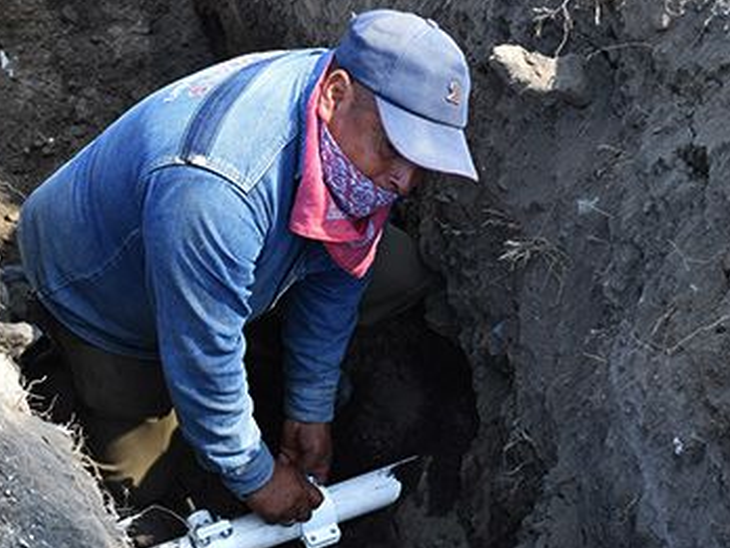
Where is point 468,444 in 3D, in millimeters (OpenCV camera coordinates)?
(329, 540, 4632)

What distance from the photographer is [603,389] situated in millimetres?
3837

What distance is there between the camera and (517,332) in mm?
4205

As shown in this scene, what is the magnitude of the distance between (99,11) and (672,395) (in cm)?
350

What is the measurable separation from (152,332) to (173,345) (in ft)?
1.97

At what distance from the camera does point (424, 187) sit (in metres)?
4.67

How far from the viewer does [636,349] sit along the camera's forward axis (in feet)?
12.4

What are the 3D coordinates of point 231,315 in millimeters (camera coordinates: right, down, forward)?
(-349, 110, 3801)

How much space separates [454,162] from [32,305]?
1825mm

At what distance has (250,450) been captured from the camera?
161 inches

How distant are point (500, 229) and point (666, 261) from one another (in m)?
0.65

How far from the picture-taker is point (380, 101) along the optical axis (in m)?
3.55

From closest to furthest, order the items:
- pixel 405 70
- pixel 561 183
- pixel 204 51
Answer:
pixel 405 70, pixel 561 183, pixel 204 51

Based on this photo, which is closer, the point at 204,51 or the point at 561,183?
the point at 561,183

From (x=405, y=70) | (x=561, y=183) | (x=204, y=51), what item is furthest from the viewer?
(x=204, y=51)

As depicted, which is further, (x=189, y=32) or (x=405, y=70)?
(x=189, y=32)

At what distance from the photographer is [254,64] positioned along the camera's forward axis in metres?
3.94

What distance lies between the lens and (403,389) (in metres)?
4.93

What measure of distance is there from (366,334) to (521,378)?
1.01 metres

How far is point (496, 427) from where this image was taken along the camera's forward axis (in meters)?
4.30

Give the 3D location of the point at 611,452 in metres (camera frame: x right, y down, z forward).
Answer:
(0.63, 0.46, 3.77)

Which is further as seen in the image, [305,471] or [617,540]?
[305,471]

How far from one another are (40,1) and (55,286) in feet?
7.11
